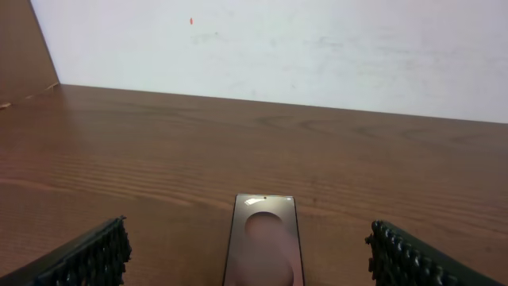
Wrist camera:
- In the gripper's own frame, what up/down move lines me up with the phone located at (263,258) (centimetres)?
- 15.4 centimeters down
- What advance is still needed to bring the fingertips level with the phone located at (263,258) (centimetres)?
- ~11.8 centimeters
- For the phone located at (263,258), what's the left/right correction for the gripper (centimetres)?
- 0.9 centimeters right
